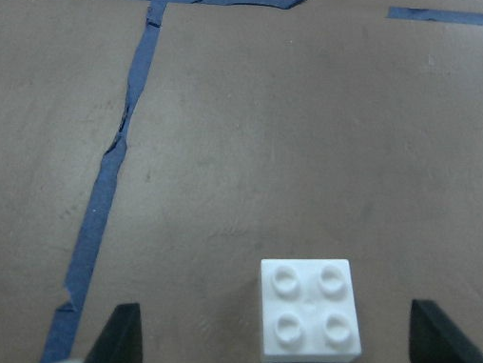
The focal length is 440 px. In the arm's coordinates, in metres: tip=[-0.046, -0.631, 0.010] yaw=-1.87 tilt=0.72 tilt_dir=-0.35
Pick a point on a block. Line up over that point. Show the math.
Block: at (309, 314)
Going straight down, the gripper lands at: (273, 312)
Gap right in the picture ≈ 0.012 m
Gap up in the picture ≈ -0.004 m
Picture right, in the arm's axes = (cos(yaw), sin(yaw)) = (cos(-1.87), sin(-1.87)) = (-0.295, -0.956)
Picture up, in the arm's axes = (-sin(yaw), cos(yaw)) = (0.956, -0.295)
Move = gap right × picture right + gap up × picture up = 0.012 × (-0.295, -0.956) + (-0.004) × (0.956, -0.295) = (-0.007, -0.010) m
Target = tip + move = (-0.046, -0.631) + (-0.007, -0.010) = (-0.053, -0.641) m
Length of the move = √((-0.007)² + (-0.010)²) = 0.012 m
Lined up before moving (within 0.02 m)? 0.012 < 0.02, so yes
